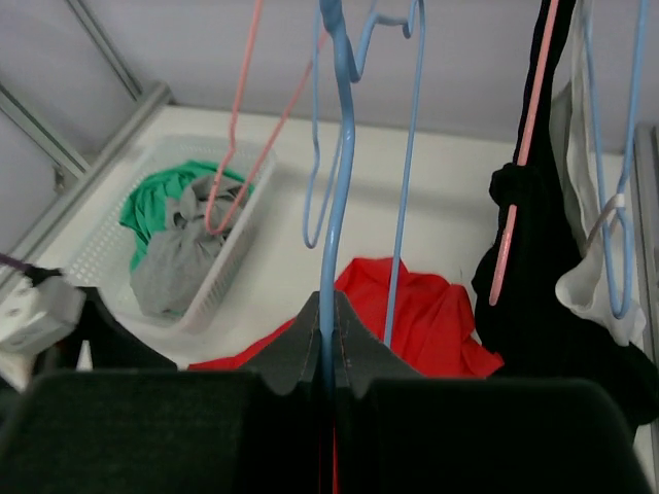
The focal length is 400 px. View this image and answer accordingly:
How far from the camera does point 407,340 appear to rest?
0.541 m

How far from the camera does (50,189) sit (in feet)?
2.745

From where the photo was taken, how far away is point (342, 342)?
9.5 centimetres

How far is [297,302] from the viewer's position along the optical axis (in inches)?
24.55

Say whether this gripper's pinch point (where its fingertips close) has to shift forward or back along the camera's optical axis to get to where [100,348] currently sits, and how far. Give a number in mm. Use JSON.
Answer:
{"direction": "forward", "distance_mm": 215}

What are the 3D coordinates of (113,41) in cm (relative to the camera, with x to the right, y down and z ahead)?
(-49.4, -47.9, 90.5)

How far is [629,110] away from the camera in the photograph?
618mm

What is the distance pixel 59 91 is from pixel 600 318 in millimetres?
1045

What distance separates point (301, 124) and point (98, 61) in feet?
1.636

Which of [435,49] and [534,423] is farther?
[435,49]

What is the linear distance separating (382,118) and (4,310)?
0.715 metres

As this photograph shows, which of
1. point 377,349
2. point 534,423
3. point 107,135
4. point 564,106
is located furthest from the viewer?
point 107,135

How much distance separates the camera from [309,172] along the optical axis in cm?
77.0

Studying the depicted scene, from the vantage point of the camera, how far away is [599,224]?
0.284 m

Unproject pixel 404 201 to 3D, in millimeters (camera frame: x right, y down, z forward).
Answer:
(124, -86, 677)

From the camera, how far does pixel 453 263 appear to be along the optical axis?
613mm

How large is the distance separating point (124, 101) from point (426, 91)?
741 millimetres

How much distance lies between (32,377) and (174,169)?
48.2cm

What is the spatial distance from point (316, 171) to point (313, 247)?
0.572ft

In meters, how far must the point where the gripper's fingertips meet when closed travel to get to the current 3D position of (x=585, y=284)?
0.321

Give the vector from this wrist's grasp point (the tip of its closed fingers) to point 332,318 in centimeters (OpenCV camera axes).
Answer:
(0.2, 0.1, -3.8)

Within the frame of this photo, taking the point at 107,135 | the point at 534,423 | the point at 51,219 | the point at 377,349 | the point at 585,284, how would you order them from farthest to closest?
the point at 107,135 > the point at 51,219 > the point at 585,284 > the point at 377,349 > the point at 534,423

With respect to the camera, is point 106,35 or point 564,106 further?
point 106,35

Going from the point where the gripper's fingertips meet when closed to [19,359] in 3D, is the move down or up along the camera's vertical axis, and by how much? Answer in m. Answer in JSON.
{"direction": "down", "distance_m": 0.054}

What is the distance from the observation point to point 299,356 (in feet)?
0.282

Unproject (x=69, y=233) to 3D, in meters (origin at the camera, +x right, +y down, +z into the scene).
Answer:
(-0.524, -0.038, 0.798)

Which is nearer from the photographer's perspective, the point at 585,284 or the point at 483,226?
the point at 585,284
